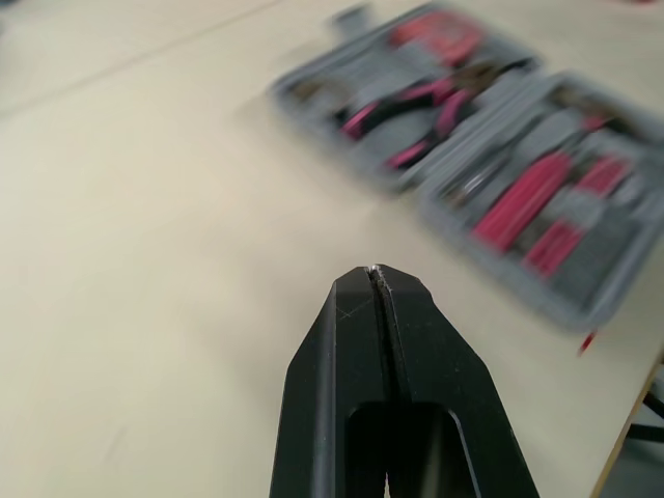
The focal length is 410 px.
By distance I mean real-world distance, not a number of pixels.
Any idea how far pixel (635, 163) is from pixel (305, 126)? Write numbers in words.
Twenty-three centimetres
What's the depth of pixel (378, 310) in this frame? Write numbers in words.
Eight centimetres
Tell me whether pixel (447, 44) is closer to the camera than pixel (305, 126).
No
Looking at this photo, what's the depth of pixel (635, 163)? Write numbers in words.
Twenty-eight centimetres
